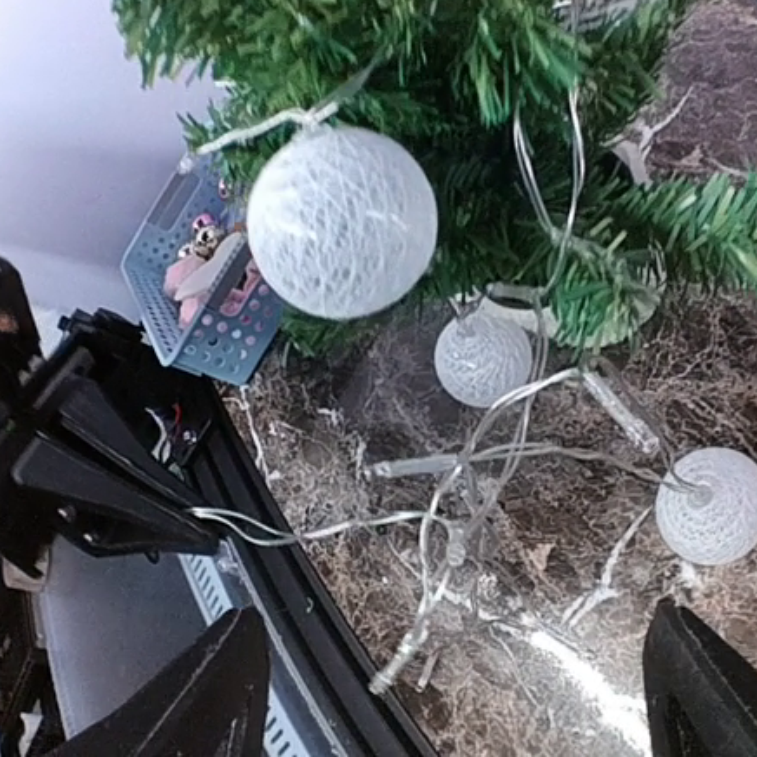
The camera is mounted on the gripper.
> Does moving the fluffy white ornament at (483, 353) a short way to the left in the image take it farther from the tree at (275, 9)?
no
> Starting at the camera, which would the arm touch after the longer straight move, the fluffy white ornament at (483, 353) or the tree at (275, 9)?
the fluffy white ornament
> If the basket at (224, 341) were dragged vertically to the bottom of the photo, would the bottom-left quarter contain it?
yes
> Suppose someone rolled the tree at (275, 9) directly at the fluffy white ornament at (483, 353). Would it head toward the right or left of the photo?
right
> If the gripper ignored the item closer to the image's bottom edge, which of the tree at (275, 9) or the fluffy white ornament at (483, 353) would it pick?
the tree
